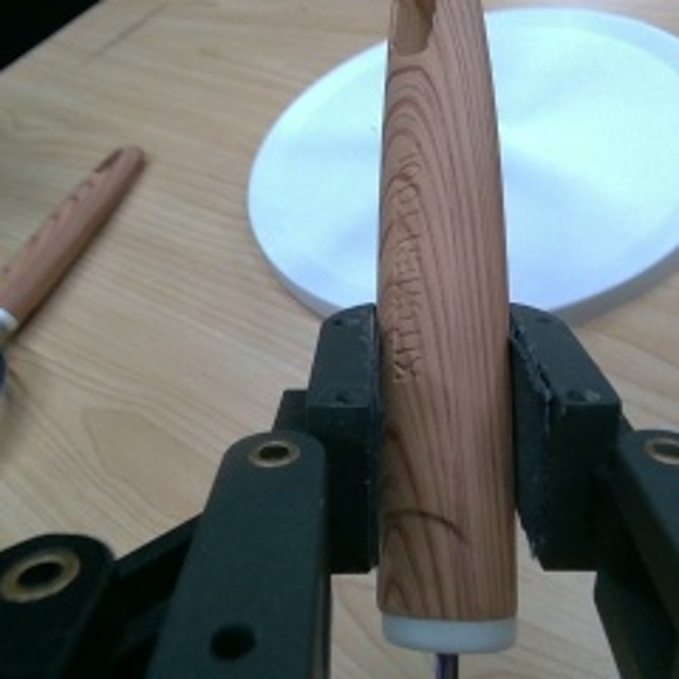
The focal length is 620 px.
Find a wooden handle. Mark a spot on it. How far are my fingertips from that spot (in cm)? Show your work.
Where the fingertips would meet: pixel (451, 374), depth ≈ 11.2 cm
Wooden handle: pixel (448, 570), depth ≈ 8.4 cm
Forward = object depth − fingertip depth = 8.4 − 11.2 = -2.8 cm
Right of the fingertips ≈ -0.3 cm
Down from the fingertips ≈ 2.5 cm
Straight-line distance = √(forward² + right² + down²) = √((-2.8)² + (-0.3)² + 2.5²) = 3.8 cm
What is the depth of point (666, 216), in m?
0.218
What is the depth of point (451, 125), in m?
0.103
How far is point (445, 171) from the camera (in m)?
0.099
